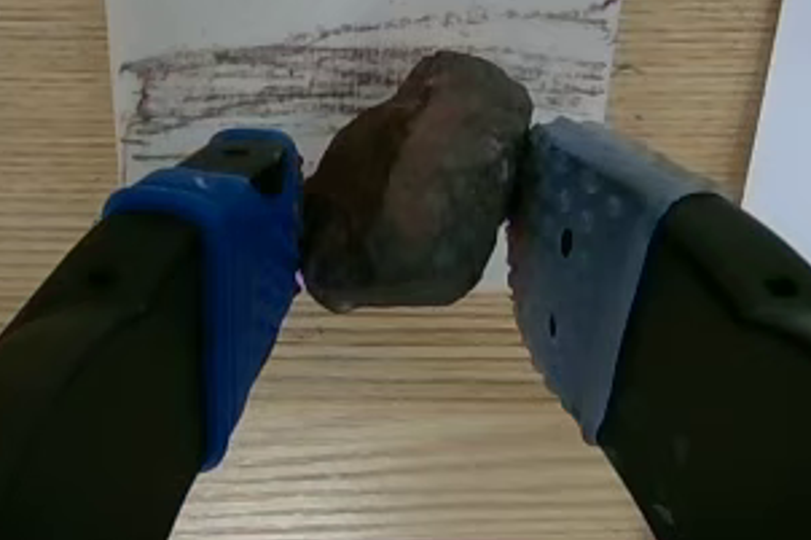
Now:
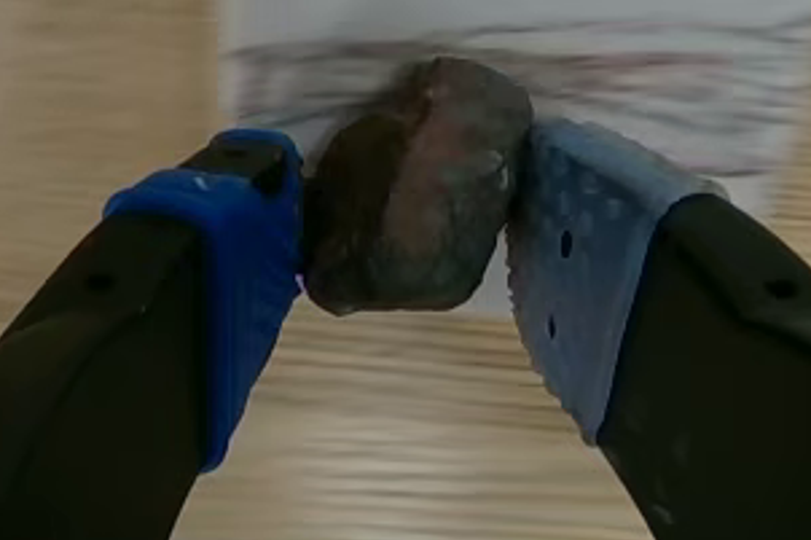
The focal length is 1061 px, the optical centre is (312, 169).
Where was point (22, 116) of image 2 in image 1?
out of view
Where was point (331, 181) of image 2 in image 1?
moved
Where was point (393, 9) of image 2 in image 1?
[257, 18]
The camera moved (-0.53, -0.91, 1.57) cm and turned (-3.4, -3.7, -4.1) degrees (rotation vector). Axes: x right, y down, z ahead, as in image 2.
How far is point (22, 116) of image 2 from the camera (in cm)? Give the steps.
Same point in image 1: out of view, so can't triangulate
Depth by eye ≈ 13.4 cm
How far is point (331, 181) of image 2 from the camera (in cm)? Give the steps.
Same point in image 1: it moved, so can't triangulate
Depth by eye ≈ 13.3 cm
